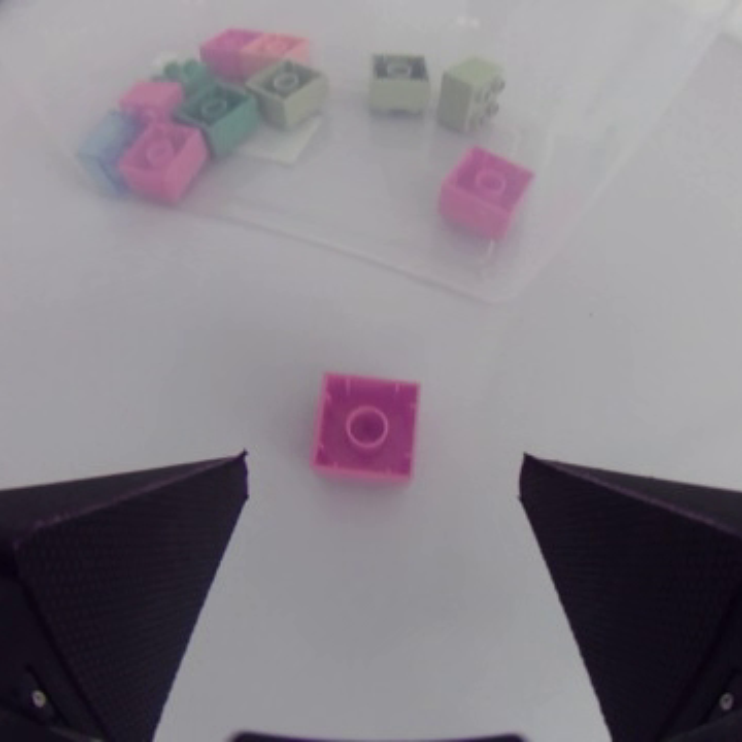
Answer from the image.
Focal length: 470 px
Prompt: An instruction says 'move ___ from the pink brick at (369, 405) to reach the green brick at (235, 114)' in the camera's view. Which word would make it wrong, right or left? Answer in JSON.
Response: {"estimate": "right"}

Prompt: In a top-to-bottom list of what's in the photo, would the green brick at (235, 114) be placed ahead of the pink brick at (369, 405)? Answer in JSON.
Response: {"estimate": "yes"}

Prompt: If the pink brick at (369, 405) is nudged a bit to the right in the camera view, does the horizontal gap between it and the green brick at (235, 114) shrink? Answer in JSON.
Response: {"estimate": "no"}

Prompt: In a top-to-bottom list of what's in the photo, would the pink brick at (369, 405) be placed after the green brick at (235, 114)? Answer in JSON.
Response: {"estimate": "yes"}

